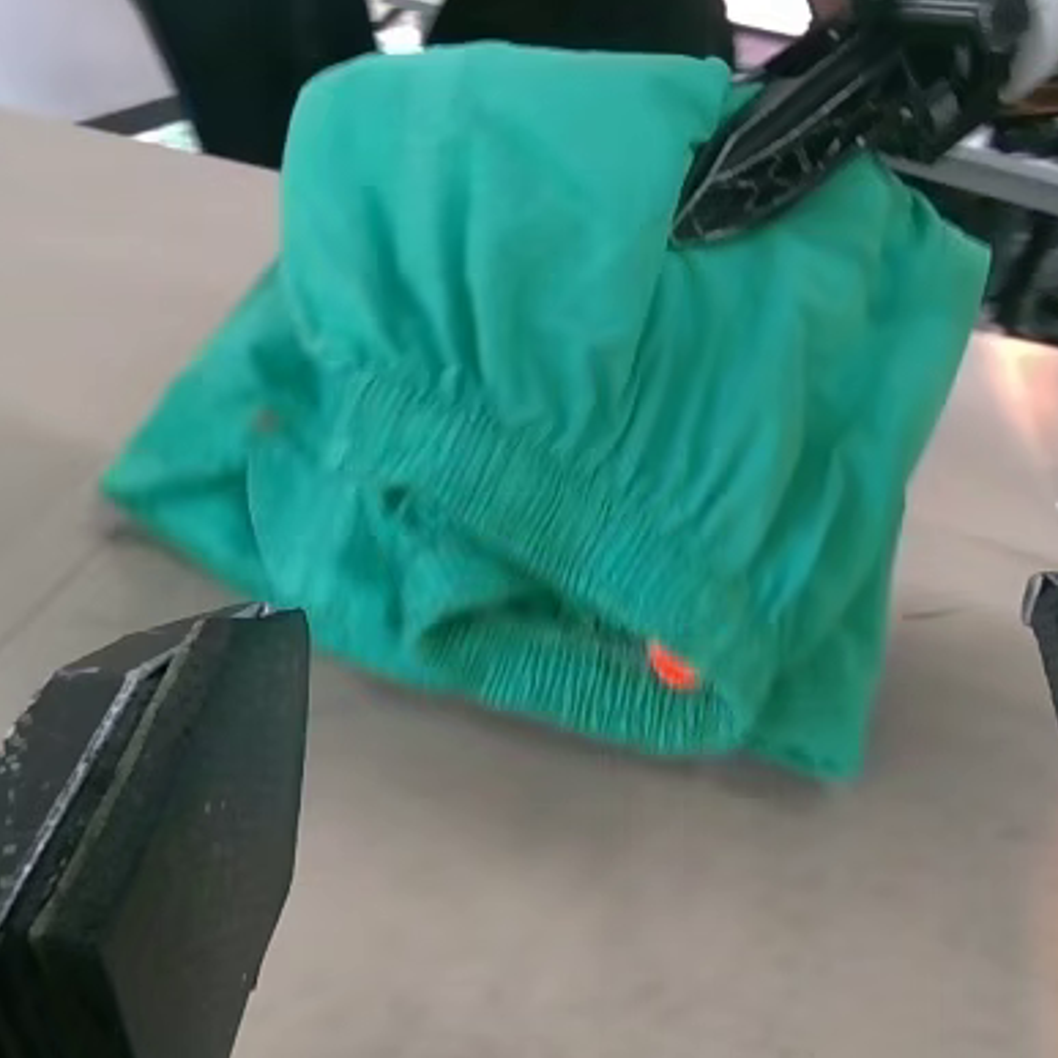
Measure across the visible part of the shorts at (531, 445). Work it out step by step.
Physical span ≈ 17.5 cm
Edge pixels: (460, 697), (642, 55)
Span in the image = √((642 − 460)² + (697 − 55)²) = 667 px
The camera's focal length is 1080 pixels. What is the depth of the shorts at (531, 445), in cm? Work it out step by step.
Distance from the camera = focal length × physical span / span in the image = 1080 × 17.5 / 667 = 28.3 cm
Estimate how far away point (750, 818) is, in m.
0.300
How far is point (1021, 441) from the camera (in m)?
0.532
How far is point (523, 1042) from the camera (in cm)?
23.7
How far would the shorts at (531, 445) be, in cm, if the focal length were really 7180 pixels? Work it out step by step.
Distance from the camera = focal length × physical span / span in the image = 7180 × 17.5 / 667 = 188.4 cm
